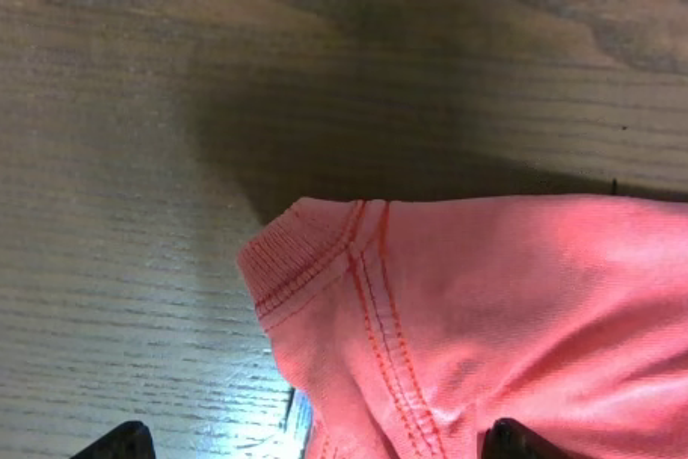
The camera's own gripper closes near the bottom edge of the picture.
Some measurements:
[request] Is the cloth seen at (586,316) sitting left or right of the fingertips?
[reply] right
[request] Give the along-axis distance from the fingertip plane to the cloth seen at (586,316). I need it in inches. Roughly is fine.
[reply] approximately 2 in
